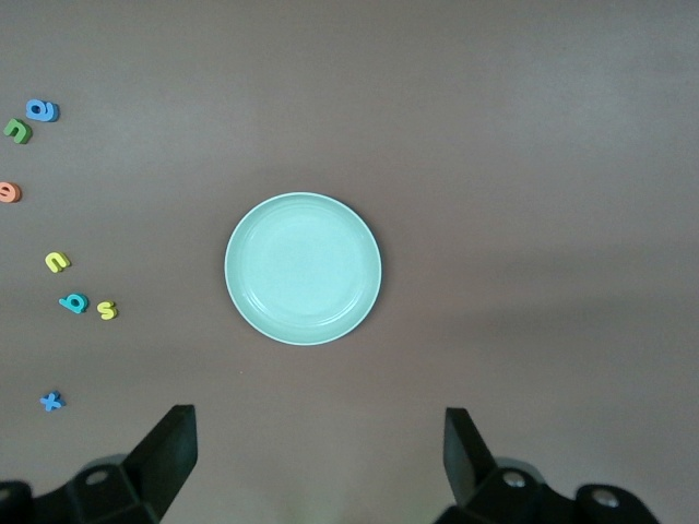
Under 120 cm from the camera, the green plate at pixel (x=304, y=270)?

Yes

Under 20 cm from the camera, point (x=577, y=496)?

Yes

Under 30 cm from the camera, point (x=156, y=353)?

No

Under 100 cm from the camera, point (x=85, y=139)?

Yes

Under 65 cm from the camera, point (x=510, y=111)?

Yes

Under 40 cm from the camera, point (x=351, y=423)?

No

